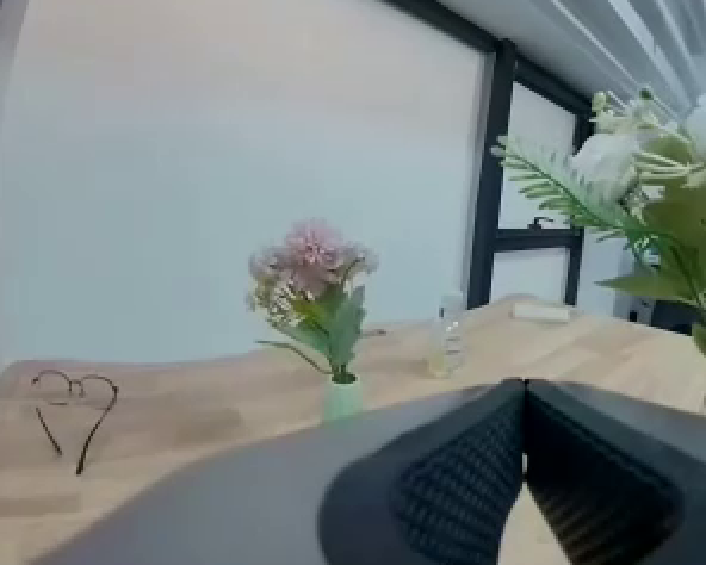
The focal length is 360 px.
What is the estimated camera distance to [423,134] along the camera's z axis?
1245 mm

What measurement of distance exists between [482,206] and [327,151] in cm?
67.6

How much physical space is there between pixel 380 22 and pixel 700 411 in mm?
1380

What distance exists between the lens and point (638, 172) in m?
0.12

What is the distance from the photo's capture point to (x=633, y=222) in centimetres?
13.6

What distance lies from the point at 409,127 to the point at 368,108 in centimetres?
17.4

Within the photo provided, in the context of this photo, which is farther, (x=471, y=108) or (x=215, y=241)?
(x=471, y=108)

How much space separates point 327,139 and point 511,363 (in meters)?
0.83

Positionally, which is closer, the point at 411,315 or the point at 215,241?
the point at 215,241

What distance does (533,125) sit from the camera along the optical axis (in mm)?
1458

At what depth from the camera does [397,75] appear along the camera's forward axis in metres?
1.13

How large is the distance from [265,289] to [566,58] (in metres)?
1.56

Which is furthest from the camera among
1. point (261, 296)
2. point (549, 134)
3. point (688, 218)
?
point (549, 134)

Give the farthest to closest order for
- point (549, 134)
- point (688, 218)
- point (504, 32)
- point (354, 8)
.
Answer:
point (549, 134), point (504, 32), point (354, 8), point (688, 218)

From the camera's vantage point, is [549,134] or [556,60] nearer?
[556,60]

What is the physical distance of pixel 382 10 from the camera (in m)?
1.03

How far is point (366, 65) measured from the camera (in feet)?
3.52

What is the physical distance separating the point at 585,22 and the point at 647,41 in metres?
0.46

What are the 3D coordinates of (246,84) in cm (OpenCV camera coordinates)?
(-32.4, -51.4, 95.4)

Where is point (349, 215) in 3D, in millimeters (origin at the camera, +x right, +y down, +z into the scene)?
(-17, -214, 1207)

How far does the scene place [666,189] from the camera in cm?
11.7

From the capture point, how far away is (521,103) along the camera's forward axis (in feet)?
4.52

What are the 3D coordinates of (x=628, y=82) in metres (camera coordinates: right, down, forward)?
(1.388, -1.060, 1.310)
